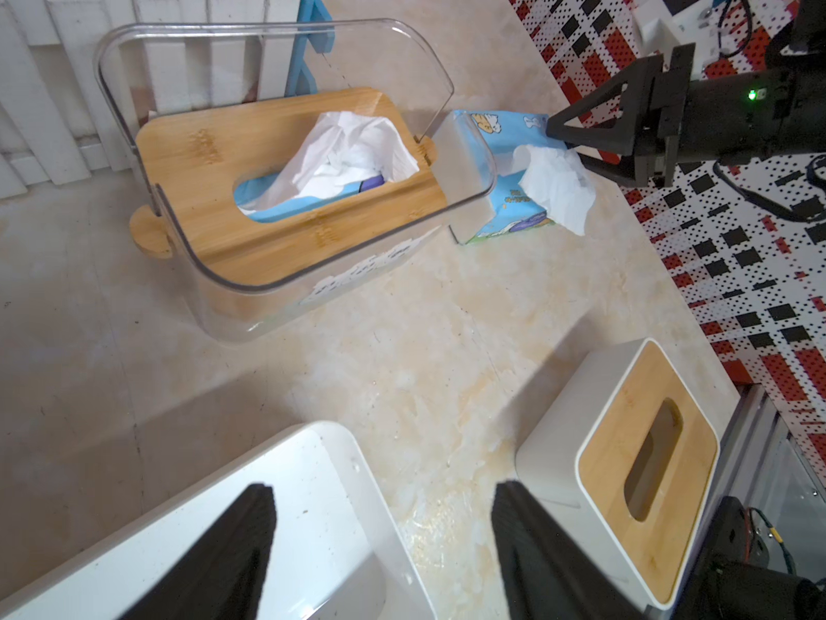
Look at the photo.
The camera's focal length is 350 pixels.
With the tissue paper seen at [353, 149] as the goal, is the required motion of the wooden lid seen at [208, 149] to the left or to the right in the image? right
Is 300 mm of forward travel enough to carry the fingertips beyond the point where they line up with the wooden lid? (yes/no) yes
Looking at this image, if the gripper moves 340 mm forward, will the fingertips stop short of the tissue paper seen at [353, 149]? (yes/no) no
